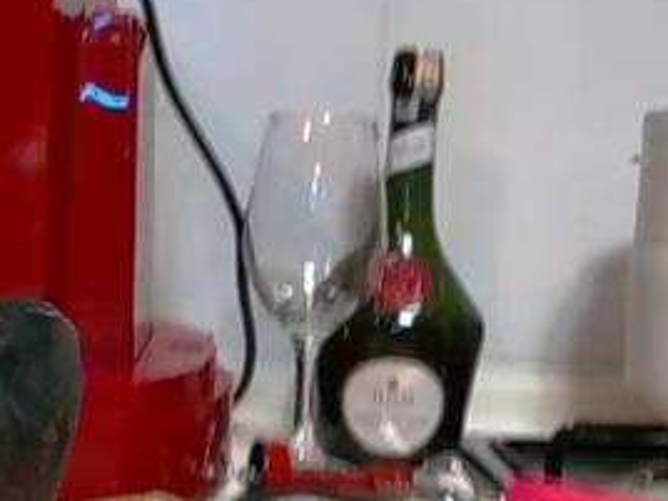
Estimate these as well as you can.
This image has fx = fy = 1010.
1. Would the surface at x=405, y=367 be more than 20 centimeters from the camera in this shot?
Yep.
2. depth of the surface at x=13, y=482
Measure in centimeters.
8.0 centimeters.
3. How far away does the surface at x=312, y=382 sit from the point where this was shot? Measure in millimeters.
561 millimeters.
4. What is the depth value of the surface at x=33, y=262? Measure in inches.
17.8 inches.
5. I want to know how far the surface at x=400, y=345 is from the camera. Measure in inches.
22.3 inches.
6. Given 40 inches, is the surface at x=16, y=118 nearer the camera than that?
Yep.
